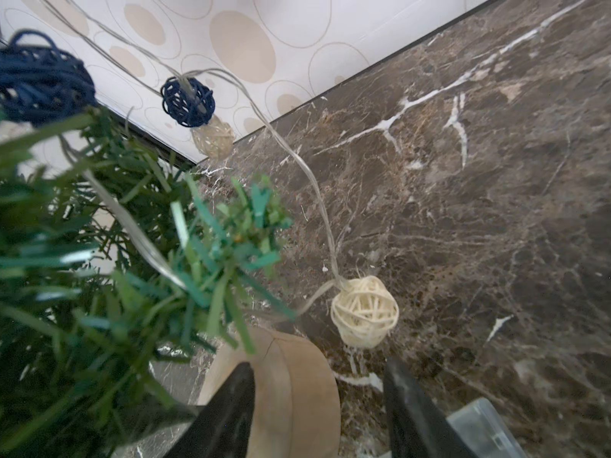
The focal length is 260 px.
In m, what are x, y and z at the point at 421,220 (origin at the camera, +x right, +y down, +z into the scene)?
(0.089, -0.006, 0.191)

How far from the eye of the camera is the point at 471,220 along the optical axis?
166mm

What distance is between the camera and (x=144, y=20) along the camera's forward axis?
1.330ft

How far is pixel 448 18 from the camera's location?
0.916ft

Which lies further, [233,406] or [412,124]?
[412,124]

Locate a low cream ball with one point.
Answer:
(363, 311)

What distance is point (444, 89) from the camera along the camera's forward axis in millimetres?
223

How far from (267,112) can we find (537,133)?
1.428 feet

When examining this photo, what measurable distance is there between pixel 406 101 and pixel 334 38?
6.42 inches

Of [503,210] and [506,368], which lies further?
[503,210]

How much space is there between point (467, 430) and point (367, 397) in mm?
60

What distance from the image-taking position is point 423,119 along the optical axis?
0.226 metres

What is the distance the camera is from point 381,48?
0.333 m

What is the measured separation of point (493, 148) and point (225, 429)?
0.213m

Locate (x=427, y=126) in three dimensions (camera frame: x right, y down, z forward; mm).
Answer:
(109, -85, 221)

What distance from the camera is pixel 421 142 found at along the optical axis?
21.9cm

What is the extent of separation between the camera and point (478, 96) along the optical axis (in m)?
0.197

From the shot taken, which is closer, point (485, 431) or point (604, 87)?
point (485, 431)
